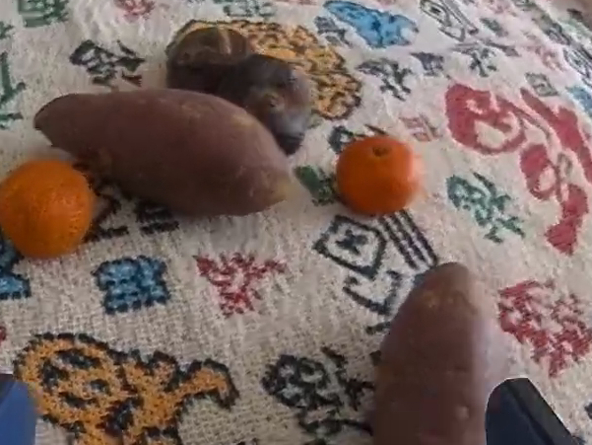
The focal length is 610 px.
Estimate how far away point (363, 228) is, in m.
0.231
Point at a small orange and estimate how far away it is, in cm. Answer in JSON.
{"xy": [47, 199], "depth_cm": 17.7}
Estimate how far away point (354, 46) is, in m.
0.329
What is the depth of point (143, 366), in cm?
17.1
